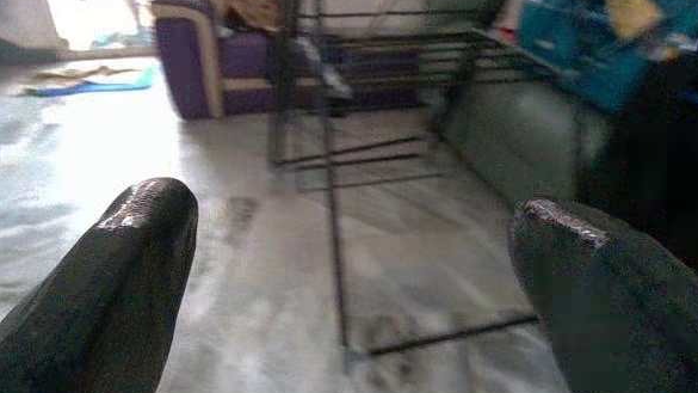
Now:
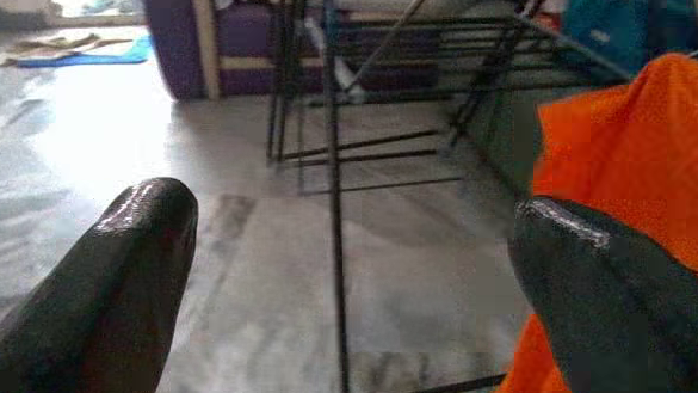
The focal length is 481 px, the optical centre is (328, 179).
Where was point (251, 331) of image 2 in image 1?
[261, 304]
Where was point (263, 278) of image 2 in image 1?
[269, 262]
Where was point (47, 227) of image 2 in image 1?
[75, 228]
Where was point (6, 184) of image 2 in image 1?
[35, 194]
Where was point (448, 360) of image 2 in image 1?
[432, 319]
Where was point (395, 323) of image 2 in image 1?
[386, 293]
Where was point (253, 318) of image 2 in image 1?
[262, 294]
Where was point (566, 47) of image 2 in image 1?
[518, 55]
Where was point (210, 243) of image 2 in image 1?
[220, 236]
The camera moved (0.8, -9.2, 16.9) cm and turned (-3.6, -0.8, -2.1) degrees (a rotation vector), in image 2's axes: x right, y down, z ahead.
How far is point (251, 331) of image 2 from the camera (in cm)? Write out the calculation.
In image 1: (261, 304)
Lens distortion: small
Without the rotation = (261, 304) rotated by (3.6, 0.8, 2.1) degrees = (265, 270)
Disparity in y = 270 - 331 = -61 px
Pixels from centre = 270 - 179 = 91 px
Depth = (focal length × move down - pixels from centre × move ahead) / disparity = (481 × (-9.2) - 91 × 16.9) / (-61) = (-4425.2 - 1537.9) / (-61) = -5963.1 / (-61) = 97.8 cm
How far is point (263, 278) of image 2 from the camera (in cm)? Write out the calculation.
In image 1: (269, 262)
Lens distortion: small
Without the rotation = (269, 262) rotated by (3.6, 0.8, 2.1) degrees = (274, 229)
Disparity in y = 229 - 278 = -49 px
Pixels from centre = 229 - 179 = 50 px
Depth = (focal length × move down - pixels from centre × move ahead) / disparity = (481 × (-9.2) - 50 × 16.9) / (-49) = (-4425.2 - 845) / (-49) = -5270.2 / (-49) = 107.6 cm
